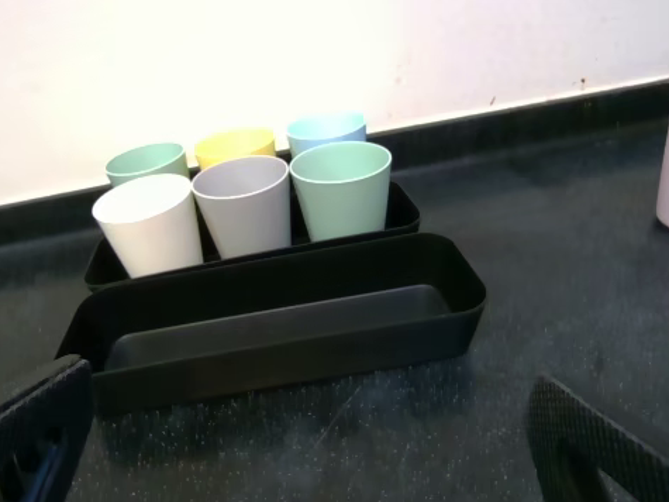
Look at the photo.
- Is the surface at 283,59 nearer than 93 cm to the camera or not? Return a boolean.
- true
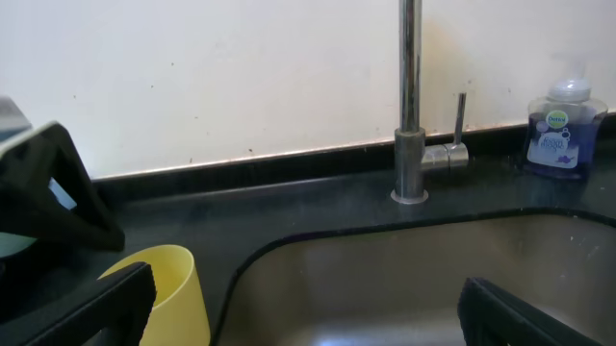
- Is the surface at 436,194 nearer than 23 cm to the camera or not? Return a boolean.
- false
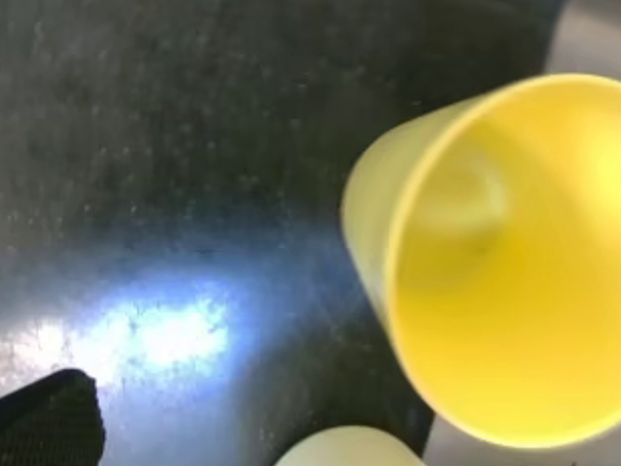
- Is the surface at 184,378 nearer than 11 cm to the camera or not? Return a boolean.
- false
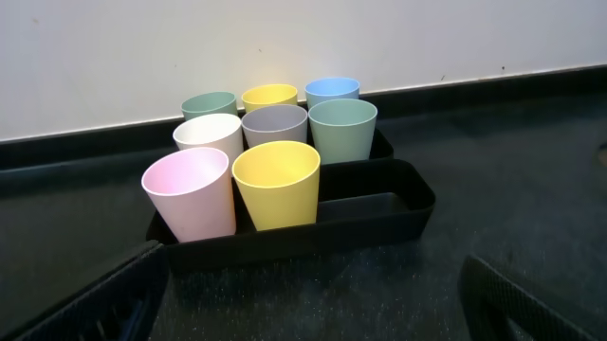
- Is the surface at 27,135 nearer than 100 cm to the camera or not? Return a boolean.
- true
